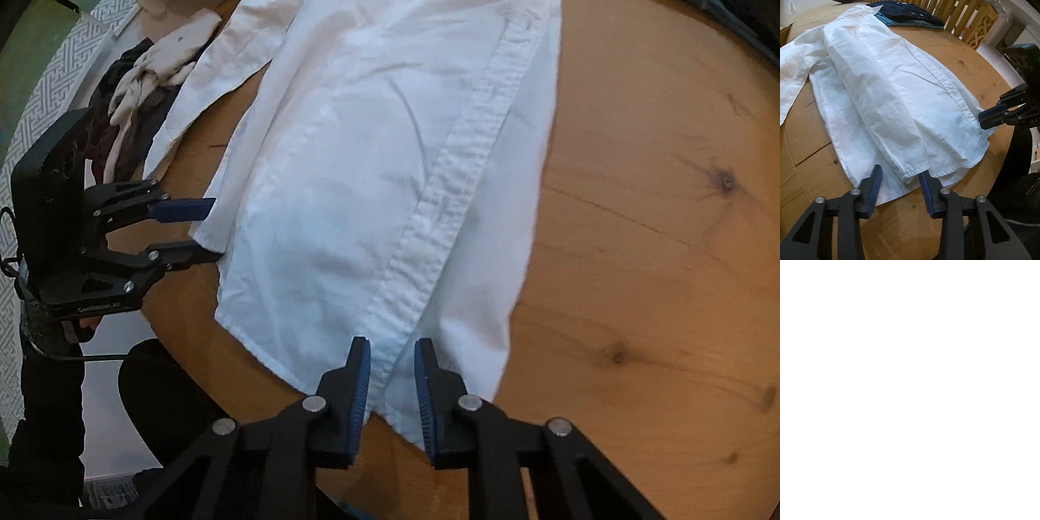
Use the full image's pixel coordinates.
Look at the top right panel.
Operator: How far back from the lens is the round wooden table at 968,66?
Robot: Close to 0.298 m.
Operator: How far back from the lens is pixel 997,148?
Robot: Close to 0.195 m.
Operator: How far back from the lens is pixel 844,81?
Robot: Close to 0.133 m.
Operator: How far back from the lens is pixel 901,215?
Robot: Close to 0.111 m.
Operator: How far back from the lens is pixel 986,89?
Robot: Close to 0.270 m.
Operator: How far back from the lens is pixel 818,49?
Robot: Close to 0.141 m.
